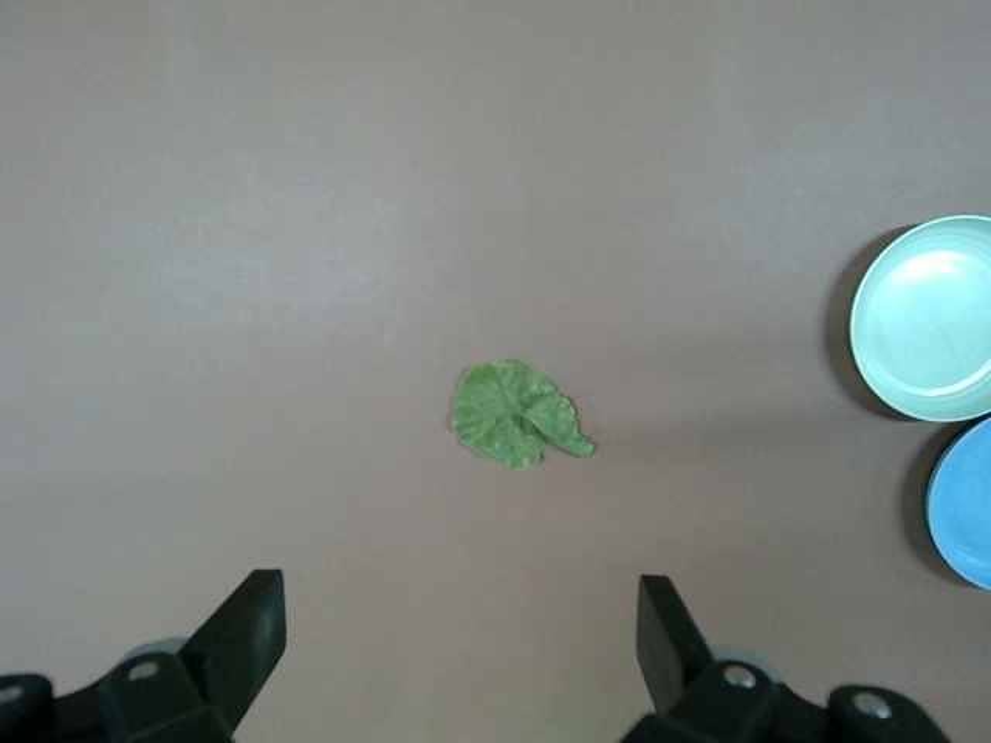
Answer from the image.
In this picture, the leaf at (511, 410) is left of the gripper or right?
That's right.
Teleop check — nudging the hand 7.4 in forward, would it still be short of the leaf at (511, 410)?
Yes.
